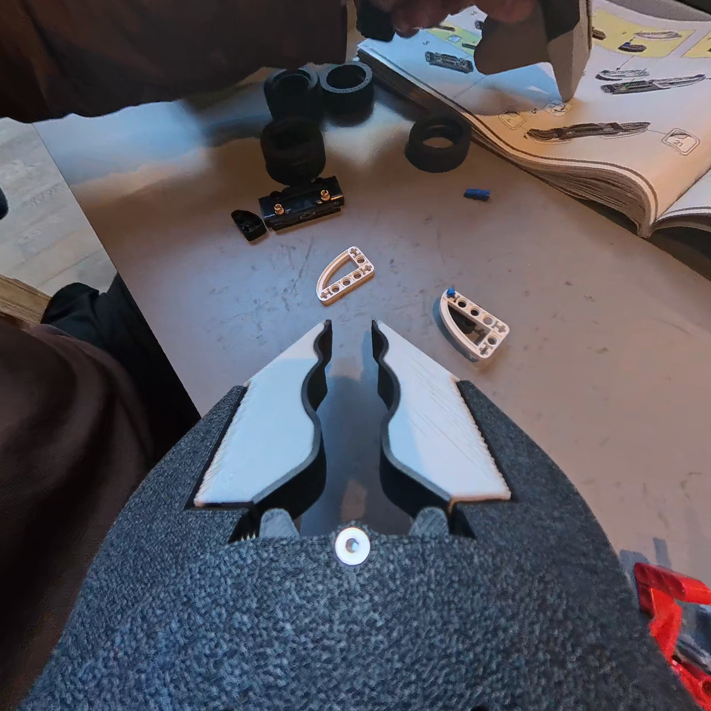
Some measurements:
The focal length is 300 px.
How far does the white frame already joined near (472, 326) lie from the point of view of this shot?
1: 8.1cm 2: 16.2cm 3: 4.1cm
2

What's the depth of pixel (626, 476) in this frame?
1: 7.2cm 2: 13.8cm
2

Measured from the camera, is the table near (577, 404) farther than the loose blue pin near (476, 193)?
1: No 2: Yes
1

